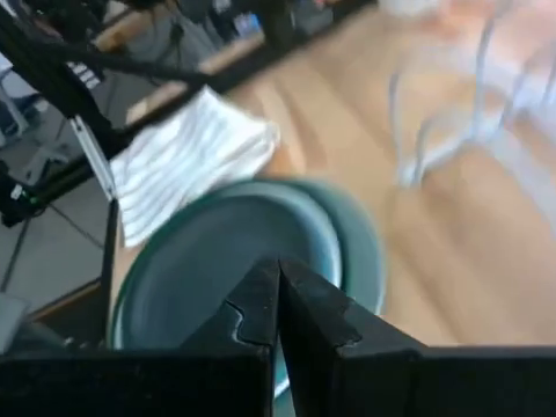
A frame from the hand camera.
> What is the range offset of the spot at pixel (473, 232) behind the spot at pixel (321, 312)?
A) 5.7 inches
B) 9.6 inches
B
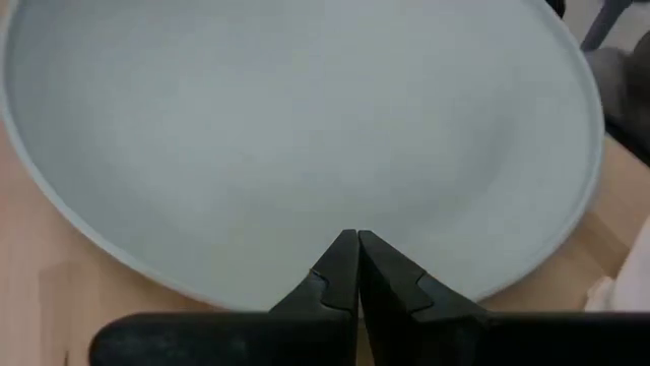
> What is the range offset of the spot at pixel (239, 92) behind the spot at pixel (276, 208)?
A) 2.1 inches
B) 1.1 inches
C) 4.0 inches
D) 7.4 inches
B
